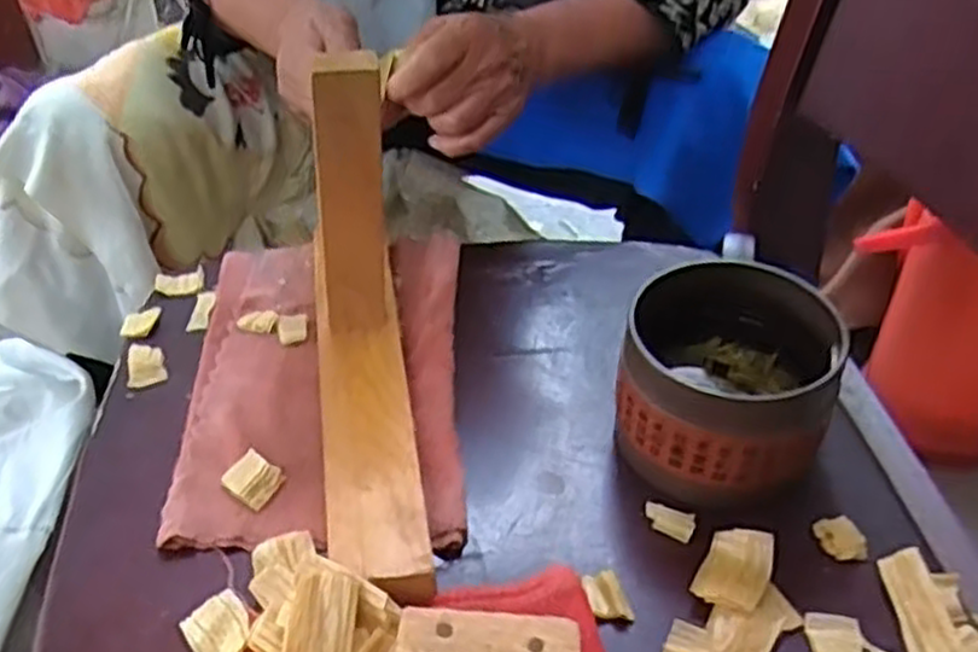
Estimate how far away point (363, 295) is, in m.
0.374
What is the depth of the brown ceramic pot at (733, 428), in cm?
43.1
